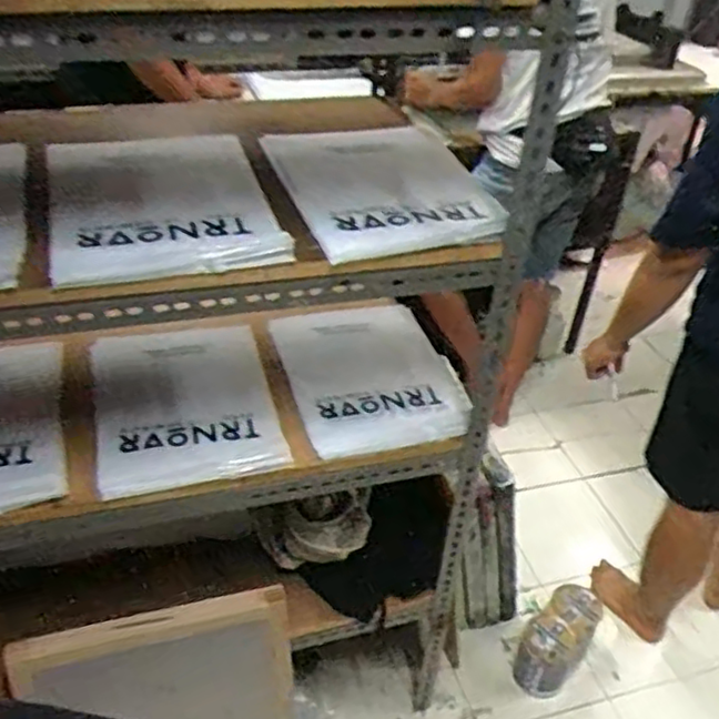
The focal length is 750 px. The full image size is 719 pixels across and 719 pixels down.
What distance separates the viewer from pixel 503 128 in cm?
187.7

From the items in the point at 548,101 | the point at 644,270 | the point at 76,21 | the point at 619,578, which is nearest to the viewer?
the point at 76,21

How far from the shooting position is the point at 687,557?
156.9cm

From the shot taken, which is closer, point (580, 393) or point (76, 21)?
point (76, 21)

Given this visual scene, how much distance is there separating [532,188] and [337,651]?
3.565ft

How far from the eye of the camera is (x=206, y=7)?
0.63 metres

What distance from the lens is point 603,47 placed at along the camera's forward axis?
1766 millimetres

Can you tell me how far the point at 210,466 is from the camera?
1003 millimetres

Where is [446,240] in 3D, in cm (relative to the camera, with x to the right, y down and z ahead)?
(10.1, -13.8, 87.0)

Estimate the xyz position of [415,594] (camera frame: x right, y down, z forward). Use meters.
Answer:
(0.096, 0.404, 1.296)

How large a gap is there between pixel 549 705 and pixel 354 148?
121.6 centimetres

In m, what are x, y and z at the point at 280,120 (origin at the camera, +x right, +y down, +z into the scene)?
(-0.122, -0.367, 1.157)

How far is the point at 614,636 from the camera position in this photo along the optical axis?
1.71 meters

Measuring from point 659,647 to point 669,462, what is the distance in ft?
1.90

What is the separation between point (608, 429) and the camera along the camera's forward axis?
2.27 metres

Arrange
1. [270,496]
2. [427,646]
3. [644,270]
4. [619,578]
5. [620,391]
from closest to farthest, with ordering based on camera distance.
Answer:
[270,496] → [644,270] → [427,646] → [619,578] → [620,391]

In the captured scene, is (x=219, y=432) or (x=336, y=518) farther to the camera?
(x=336, y=518)

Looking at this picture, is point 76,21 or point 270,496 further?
point 270,496

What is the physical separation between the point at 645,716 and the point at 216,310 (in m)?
1.36

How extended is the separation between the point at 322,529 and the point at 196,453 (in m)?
0.32

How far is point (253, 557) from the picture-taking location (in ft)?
4.19

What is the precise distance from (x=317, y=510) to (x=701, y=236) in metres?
0.74

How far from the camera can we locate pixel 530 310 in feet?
7.57
